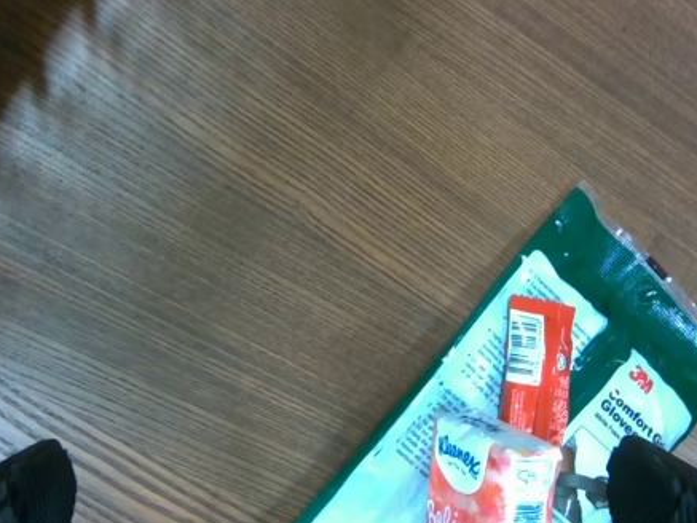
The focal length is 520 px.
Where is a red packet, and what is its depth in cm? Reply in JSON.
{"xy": [539, 340], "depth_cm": 23.4}
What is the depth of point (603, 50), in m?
0.27
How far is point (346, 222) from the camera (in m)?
0.24
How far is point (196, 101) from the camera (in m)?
0.22
